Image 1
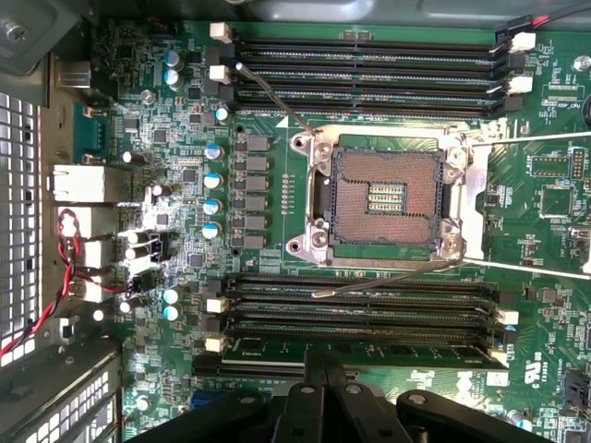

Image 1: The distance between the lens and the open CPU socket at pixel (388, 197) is 0.19 meters.
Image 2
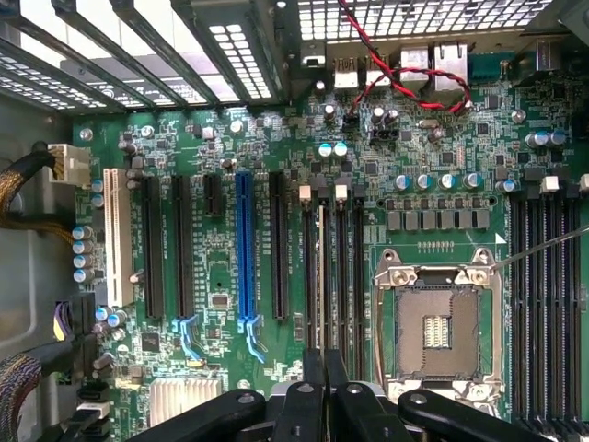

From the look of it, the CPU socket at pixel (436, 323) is 0.22 meters from the camera.
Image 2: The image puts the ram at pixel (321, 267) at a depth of 0.22 meters.
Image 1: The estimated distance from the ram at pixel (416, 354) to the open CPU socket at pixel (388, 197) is 0.08 meters.
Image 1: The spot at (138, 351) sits 0.20 meters from the camera.
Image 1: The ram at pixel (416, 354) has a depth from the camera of 0.18 meters.
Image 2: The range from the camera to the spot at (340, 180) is 0.22 meters.
